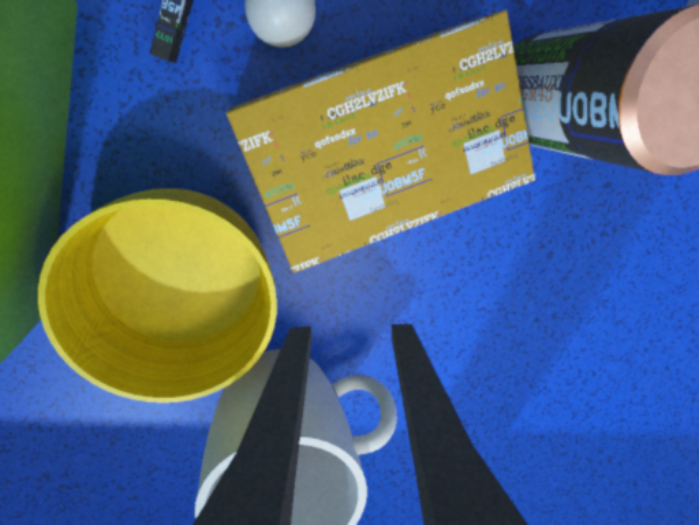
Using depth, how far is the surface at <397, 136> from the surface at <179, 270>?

roughly 159 mm

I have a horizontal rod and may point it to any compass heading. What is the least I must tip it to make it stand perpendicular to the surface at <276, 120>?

roughly 90°

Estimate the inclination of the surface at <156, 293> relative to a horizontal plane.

roughly 0°

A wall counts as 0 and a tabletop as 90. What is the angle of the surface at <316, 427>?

roughly 0°

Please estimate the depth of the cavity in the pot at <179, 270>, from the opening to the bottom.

roughly 53 mm

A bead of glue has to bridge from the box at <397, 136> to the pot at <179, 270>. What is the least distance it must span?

roughly 11 mm

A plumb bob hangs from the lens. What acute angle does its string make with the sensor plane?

roughly 67°

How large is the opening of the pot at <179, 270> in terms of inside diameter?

roughly 111 mm

